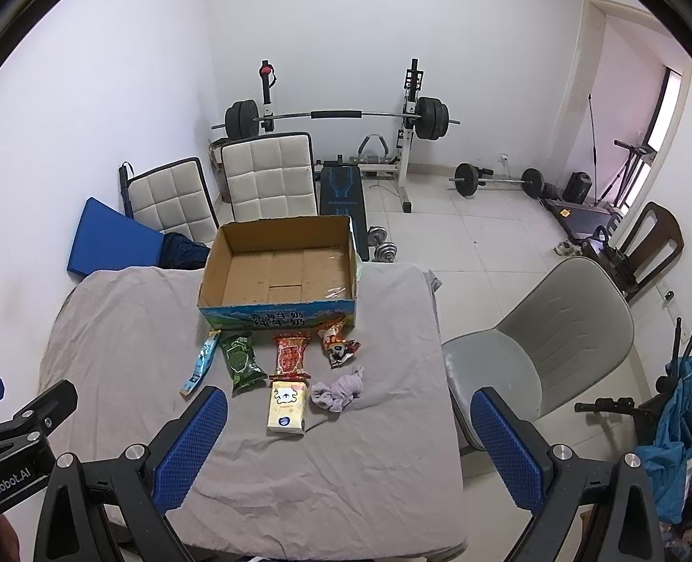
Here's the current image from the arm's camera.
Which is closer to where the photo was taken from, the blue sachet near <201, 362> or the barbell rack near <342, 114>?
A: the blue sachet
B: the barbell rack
A
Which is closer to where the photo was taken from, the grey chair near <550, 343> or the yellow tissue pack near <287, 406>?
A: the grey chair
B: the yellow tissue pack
B
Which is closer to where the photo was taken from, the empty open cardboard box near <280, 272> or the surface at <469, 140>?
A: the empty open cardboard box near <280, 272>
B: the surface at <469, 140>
A
